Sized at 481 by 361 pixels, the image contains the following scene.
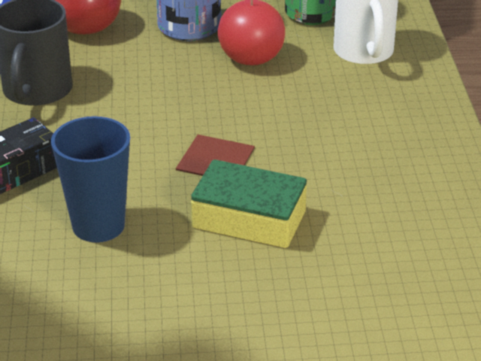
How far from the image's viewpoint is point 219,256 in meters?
1.092

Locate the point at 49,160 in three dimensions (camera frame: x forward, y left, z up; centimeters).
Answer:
(118.3, 18.2, 1.9)

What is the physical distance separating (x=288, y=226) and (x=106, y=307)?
0.571 feet

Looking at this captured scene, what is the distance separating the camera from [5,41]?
1.242 m

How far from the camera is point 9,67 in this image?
4.133ft

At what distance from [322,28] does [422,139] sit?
0.234 m

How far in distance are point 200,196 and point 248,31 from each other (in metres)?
0.266

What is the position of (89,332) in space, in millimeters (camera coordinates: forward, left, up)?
(1016, 124, -125)

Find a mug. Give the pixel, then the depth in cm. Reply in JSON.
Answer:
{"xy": [365, 30], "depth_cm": 132.1}

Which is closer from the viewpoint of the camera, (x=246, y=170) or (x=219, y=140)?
(x=246, y=170)

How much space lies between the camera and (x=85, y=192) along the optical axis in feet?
3.491

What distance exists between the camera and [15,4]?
1.283 metres

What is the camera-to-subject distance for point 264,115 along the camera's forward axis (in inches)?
49.87

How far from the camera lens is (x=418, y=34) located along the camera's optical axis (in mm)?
1396

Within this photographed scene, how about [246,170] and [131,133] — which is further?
[131,133]

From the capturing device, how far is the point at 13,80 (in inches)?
48.04

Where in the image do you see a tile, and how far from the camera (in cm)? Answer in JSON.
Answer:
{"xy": [210, 151], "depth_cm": 121.2}

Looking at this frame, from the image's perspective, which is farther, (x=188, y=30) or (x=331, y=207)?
(x=188, y=30)

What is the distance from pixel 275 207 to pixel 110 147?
0.513 feet
